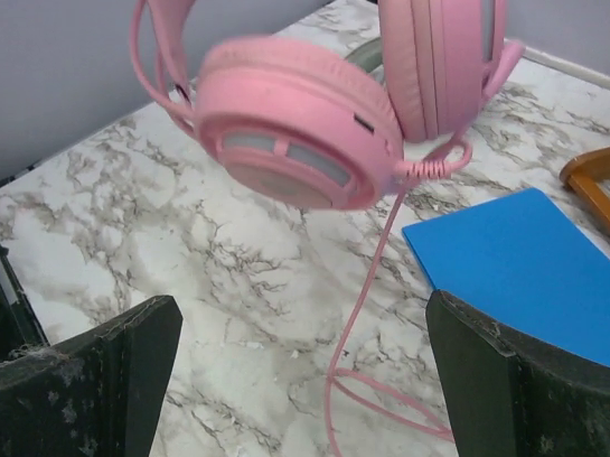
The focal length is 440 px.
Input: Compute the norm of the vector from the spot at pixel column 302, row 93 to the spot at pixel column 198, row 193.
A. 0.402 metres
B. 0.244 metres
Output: A. 0.402 metres
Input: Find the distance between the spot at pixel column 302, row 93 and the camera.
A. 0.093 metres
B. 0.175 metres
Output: B. 0.175 metres
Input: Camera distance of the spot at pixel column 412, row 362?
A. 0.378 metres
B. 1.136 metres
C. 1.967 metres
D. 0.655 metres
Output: A. 0.378 metres
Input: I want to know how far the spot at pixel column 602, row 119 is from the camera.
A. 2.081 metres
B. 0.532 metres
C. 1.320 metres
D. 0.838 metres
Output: B. 0.532 metres
